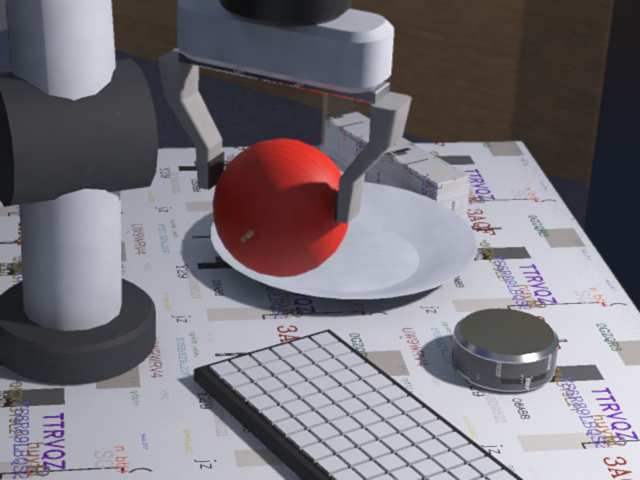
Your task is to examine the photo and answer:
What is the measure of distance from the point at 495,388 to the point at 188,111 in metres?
0.511

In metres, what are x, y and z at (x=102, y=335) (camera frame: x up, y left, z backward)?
(-0.075, 0.171, -1.262)

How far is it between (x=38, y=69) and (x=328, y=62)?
45.4 centimetres

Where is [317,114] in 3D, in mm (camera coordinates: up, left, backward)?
(336, 7, -4298)

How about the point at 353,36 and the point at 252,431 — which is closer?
the point at 353,36

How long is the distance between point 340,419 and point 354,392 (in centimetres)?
4.1

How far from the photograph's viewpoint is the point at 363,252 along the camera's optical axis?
4.860 ft

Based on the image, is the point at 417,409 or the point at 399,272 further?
the point at 399,272

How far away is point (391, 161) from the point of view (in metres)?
1.593

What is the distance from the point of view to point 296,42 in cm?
78.6

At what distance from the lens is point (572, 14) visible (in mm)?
3817

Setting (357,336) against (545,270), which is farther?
(545,270)

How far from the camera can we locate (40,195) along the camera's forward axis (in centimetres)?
120.3

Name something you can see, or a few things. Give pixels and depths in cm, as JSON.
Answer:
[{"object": "keyboard", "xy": [342, 415], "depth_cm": 120.7}, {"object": "box", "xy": [398, 163], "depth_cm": 158.4}]

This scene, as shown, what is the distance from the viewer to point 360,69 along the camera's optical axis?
0.780 m

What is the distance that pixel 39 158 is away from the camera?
1.177m

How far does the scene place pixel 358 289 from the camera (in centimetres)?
141.6

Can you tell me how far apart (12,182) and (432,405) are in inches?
14.43
